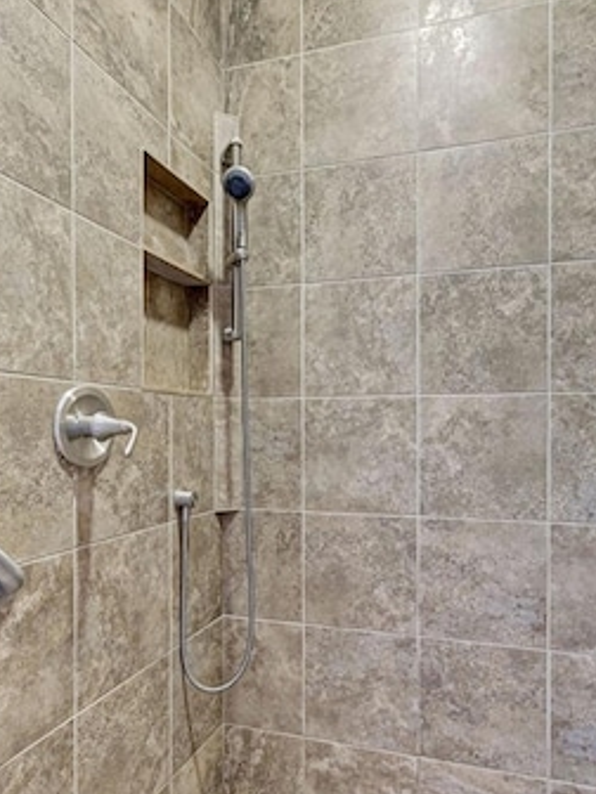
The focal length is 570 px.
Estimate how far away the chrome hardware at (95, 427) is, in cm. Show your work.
Edge pixels: (52, 427), (137, 427)
Real size ≈ 14.7 cm
Size in the image = 137 − 52 = 85 px
Distance from the camera = focal length × real size / size in the image = 570 × 14.7 / 85 = 98.6 cm
